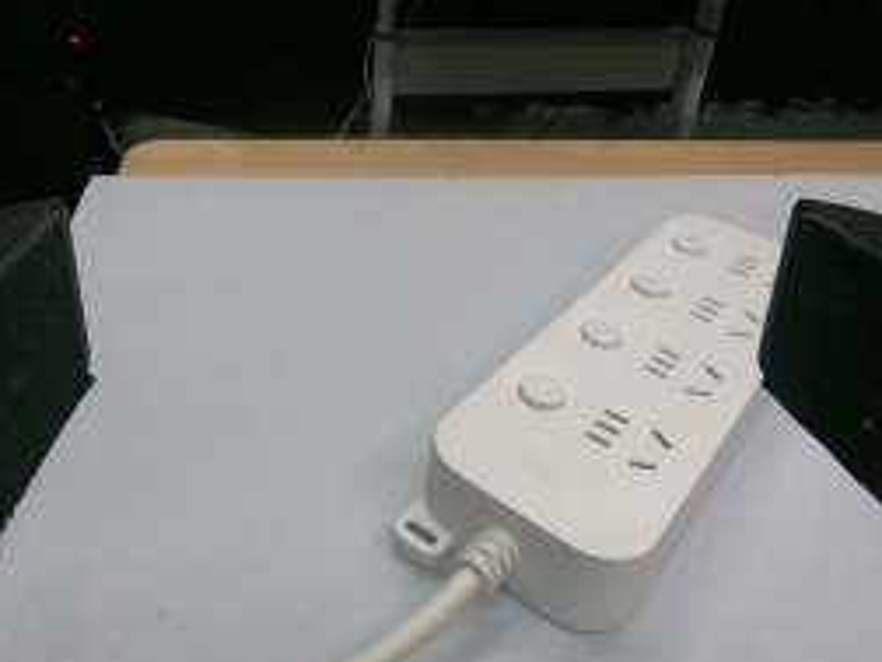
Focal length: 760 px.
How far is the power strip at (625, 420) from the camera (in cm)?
23.0
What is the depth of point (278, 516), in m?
0.236
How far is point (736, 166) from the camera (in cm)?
52.1
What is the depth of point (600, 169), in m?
0.508
